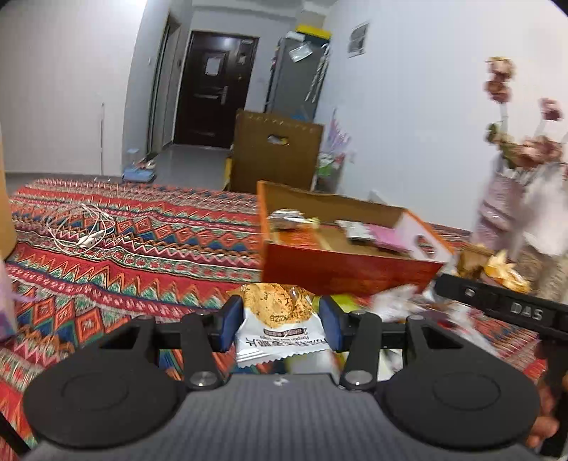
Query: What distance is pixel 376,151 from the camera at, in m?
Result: 1.534
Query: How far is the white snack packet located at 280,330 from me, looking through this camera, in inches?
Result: 5.1
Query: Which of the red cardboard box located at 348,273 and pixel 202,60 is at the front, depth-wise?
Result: red cardboard box located at 348,273
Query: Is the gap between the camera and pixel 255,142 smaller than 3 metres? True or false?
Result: true
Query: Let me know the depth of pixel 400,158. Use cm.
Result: 128.8
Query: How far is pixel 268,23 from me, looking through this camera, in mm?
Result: 3367
